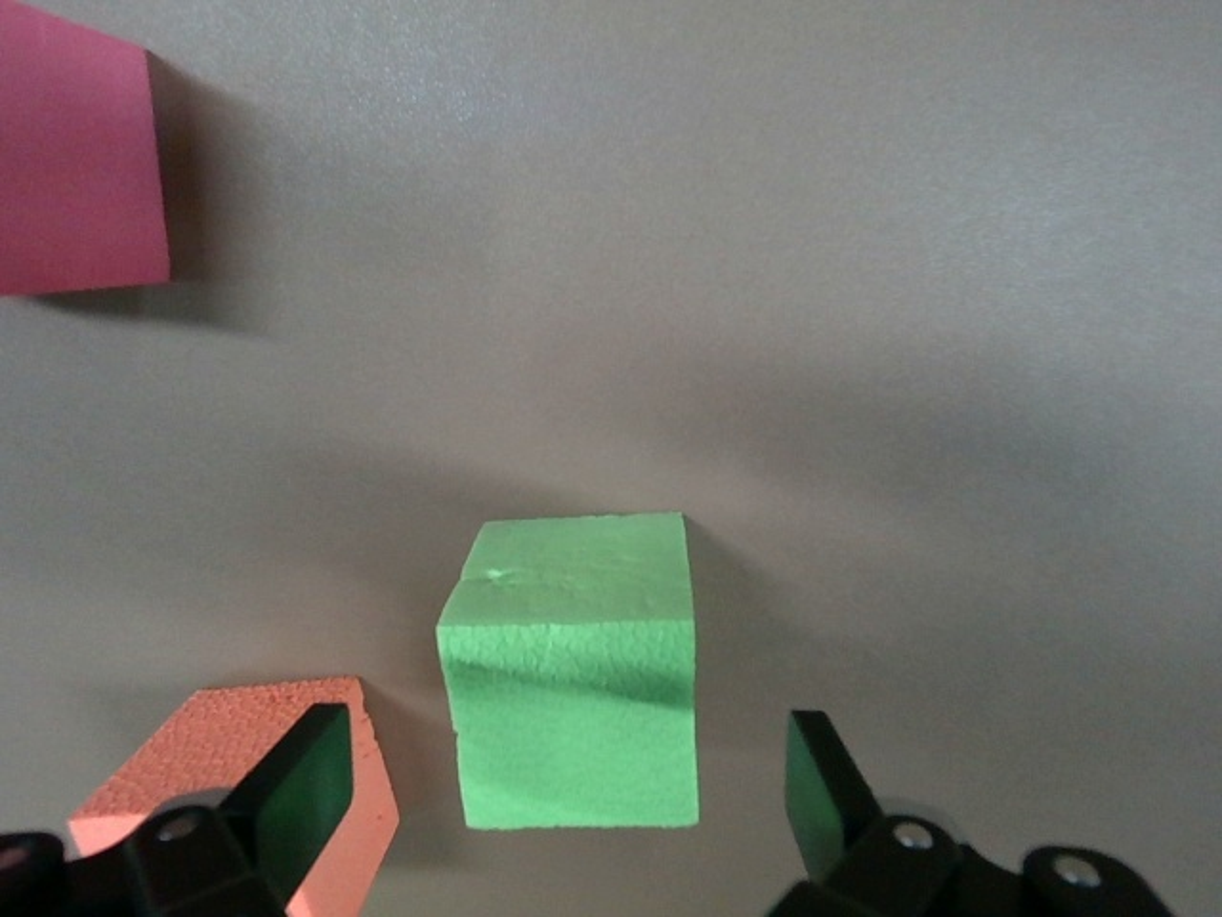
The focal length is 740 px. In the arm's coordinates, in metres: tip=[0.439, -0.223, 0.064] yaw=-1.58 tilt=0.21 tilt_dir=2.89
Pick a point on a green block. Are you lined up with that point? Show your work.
Green block: pixel (573, 669)
Where the gripper would land: (576, 713)
Error right in the image ≈ 0.000 m
Error up in the image ≈ 0.012 m
Image right, in the arm's axes = (cos(yaw), sin(yaw)) = (cos(-1.58), sin(-1.58)) = (-0.009, -1.000)
Image up, in the arm's axes = (-sin(yaw), cos(yaw)) = (1.000, -0.009)
Move = error right * image right + error up * image up = 0.000 * (-0.009, -1.000) + 0.012 * (1.000, -0.009) = (0.012, 0.000) m
Target = tip + move = (0.439, -0.223) + (0.012, 0.000) = (0.451, -0.223) m
Distance to move = sqrt(0.012^2 + 0.000^2) = 0.012 m
Lined up (within 0.02 m)? 0.012 < 0.02, so yes
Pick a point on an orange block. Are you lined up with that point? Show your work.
Orange block: pixel (239, 726)
Where the gripper would land: (576, 713)
Error right in the image ≈ -0.110 m
Error up in the image ≈ -0.035 m
Image right, in the arm's axes = (cos(yaw), sin(yaw)) = (cos(-1.58), sin(-1.58)) = (-0.009, -1.000)
Image up, in the arm's axes = (-sin(yaw), cos(yaw)) = (1.000, -0.009)
Move = error right * image right + error up * image up = -0.110 * (-0.009, -1.000) + (-0.035) * (1.000, -0.009) = (-0.034, 0.110) m
Target = tip + move = (0.439, -0.223) + (-0.034, 0.110) = (0.405, -0.113) m
Distance to move = sqrt((-0.034)^2 + 0.110^2) = 0.115 m
Lined up (within 0.02 m)? 0.115 >= 0.02, so no
